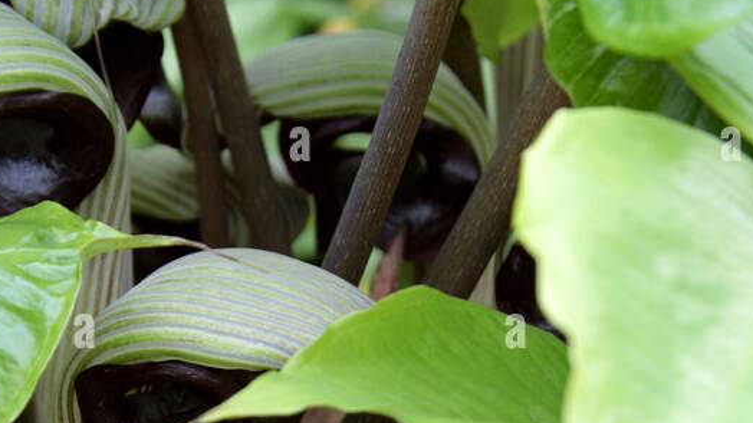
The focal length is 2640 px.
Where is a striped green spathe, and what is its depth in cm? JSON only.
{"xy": [223, 311], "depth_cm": 55.9}
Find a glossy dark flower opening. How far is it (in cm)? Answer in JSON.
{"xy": [3, 151], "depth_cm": 60.6}
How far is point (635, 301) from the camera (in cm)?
46.1
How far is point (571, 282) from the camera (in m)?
0.453
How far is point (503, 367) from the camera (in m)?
0.542
